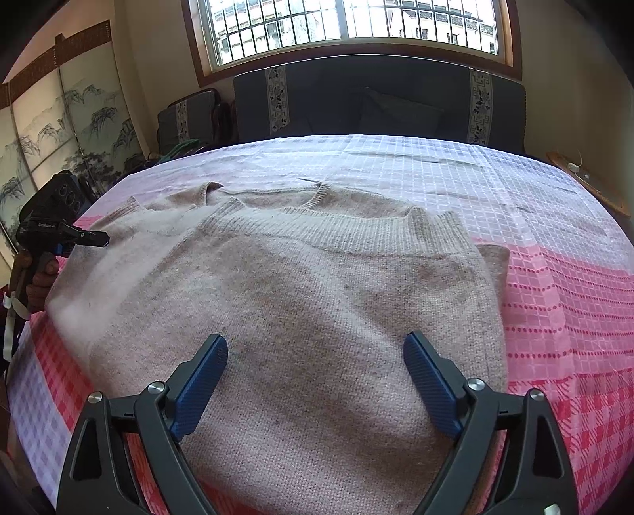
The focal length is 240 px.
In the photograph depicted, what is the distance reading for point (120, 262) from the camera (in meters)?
0.174

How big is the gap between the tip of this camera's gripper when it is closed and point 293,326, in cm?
2.2

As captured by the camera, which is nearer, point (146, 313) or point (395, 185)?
point (146, 313)

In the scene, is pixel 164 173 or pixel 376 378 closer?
pixel 376 378

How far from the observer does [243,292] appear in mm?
134

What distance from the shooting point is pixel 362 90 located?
90.3 centimetres

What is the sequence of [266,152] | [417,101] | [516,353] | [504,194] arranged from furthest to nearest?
[417,101] > [266,152] > [504,194] > [516,353]

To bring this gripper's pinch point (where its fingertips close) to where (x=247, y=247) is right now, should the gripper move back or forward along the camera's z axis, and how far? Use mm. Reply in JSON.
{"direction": "forward", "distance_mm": 28}

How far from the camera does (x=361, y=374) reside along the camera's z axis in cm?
9.6

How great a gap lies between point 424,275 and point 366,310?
3.9 cm

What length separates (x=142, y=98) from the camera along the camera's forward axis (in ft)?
4.056

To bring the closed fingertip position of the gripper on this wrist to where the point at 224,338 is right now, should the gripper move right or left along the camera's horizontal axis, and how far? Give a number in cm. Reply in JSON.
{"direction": "left", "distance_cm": 4.5}

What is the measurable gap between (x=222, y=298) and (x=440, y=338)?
0.117m

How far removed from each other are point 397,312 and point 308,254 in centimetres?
6.2

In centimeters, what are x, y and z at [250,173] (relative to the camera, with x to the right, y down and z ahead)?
(-9.9, -14.7, 33.6)

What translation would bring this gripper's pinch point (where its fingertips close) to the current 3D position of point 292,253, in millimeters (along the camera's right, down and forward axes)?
(-16, -47, 17)

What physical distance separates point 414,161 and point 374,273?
10.08 inches

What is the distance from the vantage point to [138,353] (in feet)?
0.346

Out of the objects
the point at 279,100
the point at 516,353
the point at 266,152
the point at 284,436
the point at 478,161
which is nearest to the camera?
the point at 284,436

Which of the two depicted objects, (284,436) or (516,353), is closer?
(284,436)

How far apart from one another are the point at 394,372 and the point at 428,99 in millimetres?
1208

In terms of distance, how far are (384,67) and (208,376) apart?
1.264 meters

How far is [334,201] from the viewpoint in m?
0.232

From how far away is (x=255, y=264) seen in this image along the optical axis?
0.145m

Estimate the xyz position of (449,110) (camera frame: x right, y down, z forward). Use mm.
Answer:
(612, -746, 828)

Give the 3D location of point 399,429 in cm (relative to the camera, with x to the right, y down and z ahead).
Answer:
(3.3, 6.2, 7.8)

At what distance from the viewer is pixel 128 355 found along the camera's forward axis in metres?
0.104
